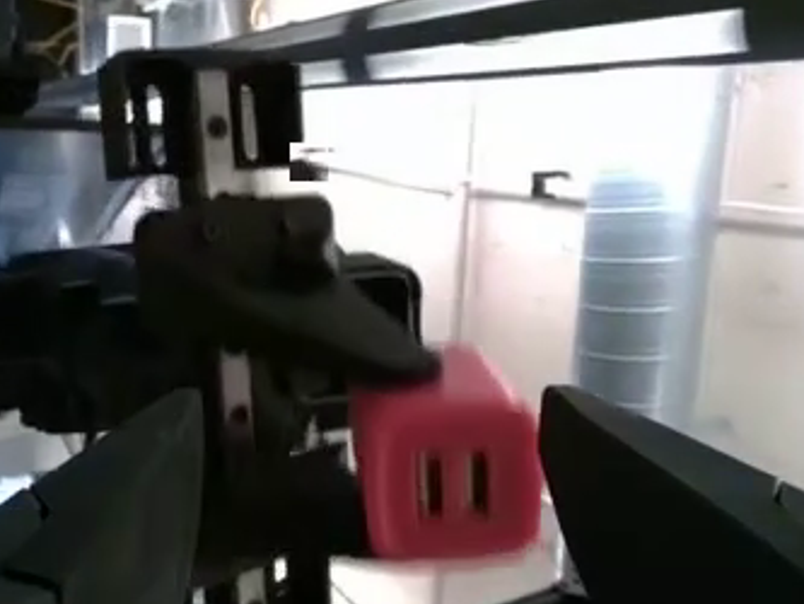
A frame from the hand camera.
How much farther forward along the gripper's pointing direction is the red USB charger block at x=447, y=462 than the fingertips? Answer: Roughly 3.1 centimetres ahead of the tips.
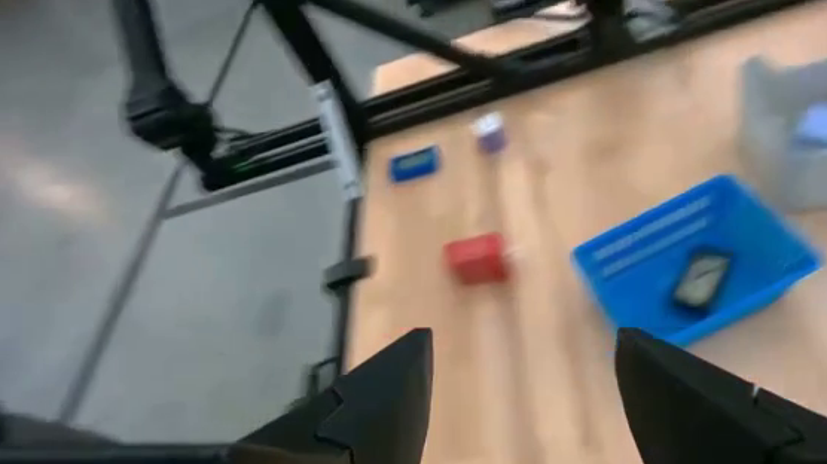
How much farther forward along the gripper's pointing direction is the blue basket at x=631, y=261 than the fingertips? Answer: Roughly 31.9 centimetres ahead of the tips.
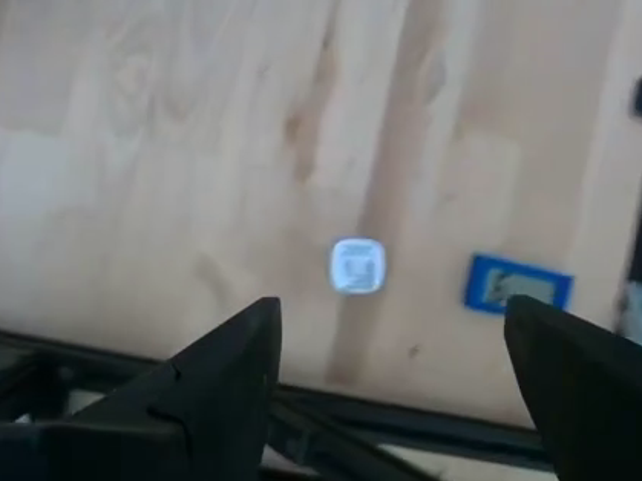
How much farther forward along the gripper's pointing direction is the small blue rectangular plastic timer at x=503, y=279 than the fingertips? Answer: Roughly 18.4 centimetres ahead of the tips.
